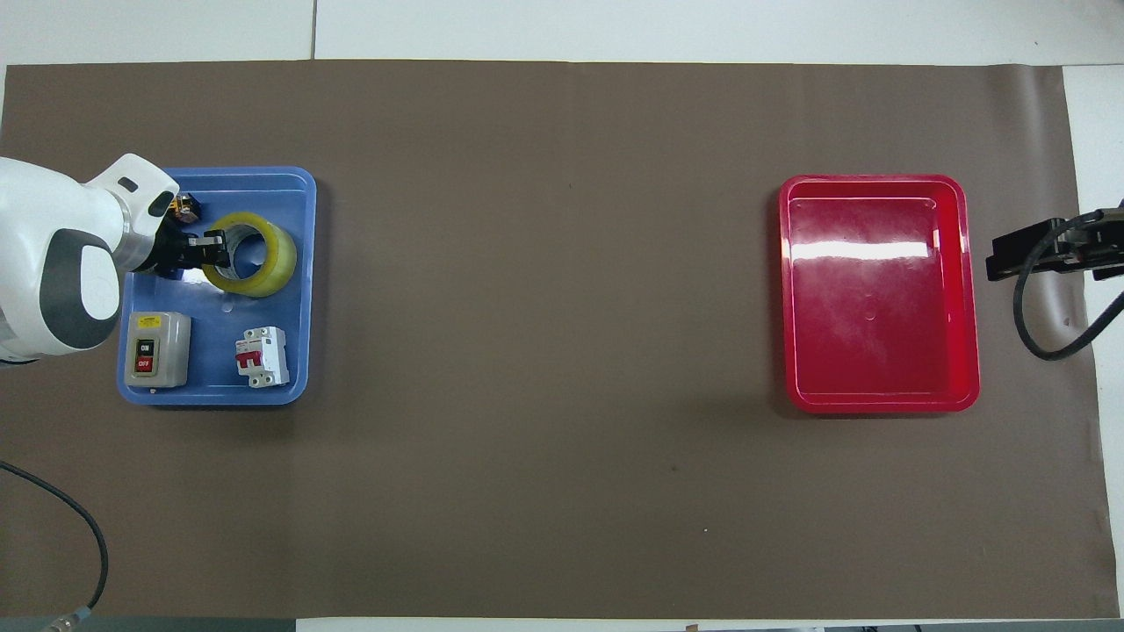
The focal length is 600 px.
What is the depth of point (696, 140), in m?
0.884
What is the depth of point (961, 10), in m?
0.916
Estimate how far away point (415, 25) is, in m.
0.915
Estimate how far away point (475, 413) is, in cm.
84.3
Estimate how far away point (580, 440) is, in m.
0.839
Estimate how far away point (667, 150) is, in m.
0.884
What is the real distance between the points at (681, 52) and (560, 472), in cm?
64.5
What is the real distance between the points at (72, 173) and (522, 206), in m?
0.665
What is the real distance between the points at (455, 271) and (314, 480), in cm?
34.7
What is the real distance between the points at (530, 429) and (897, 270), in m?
0.566
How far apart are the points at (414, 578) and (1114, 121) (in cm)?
120.3
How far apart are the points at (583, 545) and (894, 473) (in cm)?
44.5
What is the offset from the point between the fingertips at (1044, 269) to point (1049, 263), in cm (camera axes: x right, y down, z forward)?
-4.4, 0.1, -6.0
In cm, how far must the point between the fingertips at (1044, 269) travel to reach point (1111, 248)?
10.9
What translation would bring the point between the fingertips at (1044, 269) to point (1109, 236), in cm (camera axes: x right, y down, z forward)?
-4.0, -1.4, -10.5
